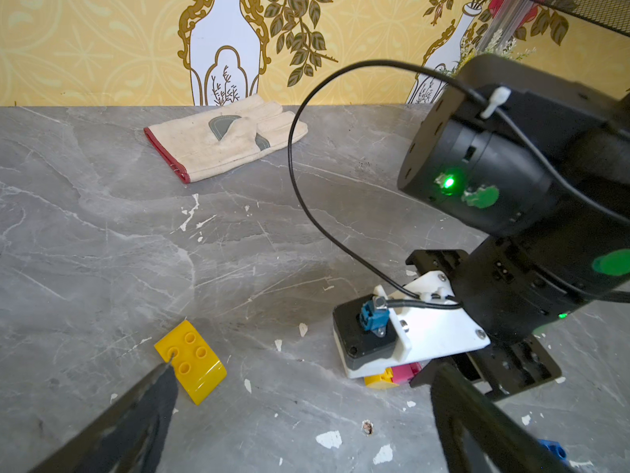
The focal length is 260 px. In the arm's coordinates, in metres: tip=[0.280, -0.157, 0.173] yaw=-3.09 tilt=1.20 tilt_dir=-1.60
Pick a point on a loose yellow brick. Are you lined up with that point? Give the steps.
Loose yellow brick: at (191, 361)
Going straight down, the gripper lands at: (259, 434)
Error right in the image ≈ -0.064 m
Error up in the image ≈ 0.044 m
Image right, in the arm's axes = (cos(yaw), sin(yaw)) = (cos(-3.09), sin(-3.09)) = (-0.999, -0.052)
Image up, in the arm's axes = (-sin(yaw), cos(yaw)) = (0.052, -0.999)
Move = error right · image right + error up · image up = -0.064 · (-0.999, -0.052) + 0.044 · (0.052, -0.999) = (0.066, -0.041) m
Goal = tip + move = (0.280, -0.157) + (0.066, -0.041) = (0.346, -0.198) m
Distance to move = √(0.066² + (-0.041)²) = 0.078 m
Lined up (within 0.02 m)? 0.078 ≥ 0.02, so no
